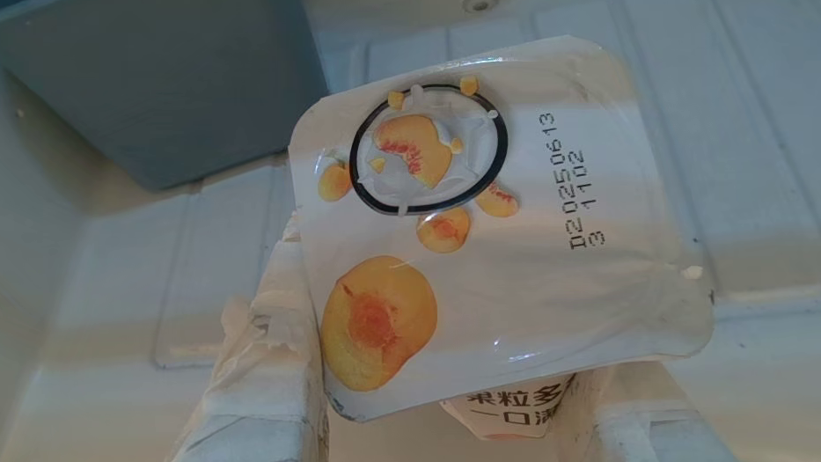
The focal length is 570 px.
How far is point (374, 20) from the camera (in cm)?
31.0
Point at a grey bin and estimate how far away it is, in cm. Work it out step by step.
Position in the image: (167, 61)
Opposite edges: (23, 82), (324, 82)
Size in pixels = 324 − 23 = 301 px
True size ≈ 11.8 cm
Depth = focal length × true size / size in pixels = 570 × 11.8 / 301 = 22.3 cm
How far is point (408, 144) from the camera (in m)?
0.104
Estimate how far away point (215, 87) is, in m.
0.238
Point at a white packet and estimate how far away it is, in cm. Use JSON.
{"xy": [492, 247], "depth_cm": 9.5}
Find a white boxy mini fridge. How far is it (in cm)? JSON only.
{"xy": [26, 281], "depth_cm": 24.3}
